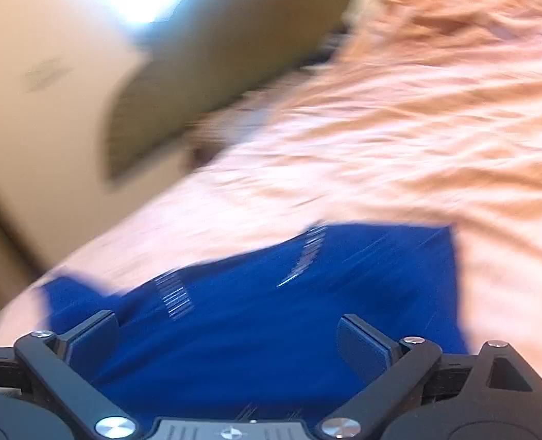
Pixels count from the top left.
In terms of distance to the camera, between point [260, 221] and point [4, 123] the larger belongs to point [4, 123].
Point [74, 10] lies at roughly 1.26 m from the camera.
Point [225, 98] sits 1.57 m from the camera.
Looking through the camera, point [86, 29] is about 1.30 m away.
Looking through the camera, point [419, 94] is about 0.54 m away.
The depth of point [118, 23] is 1.35 m.
